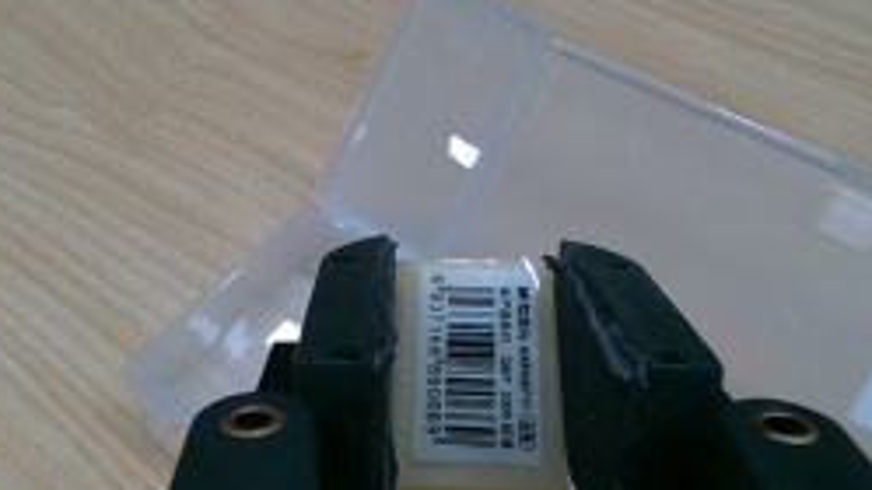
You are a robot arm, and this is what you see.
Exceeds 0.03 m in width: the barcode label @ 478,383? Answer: No
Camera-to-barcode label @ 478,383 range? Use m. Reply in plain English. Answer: Approximately 0.095 m.
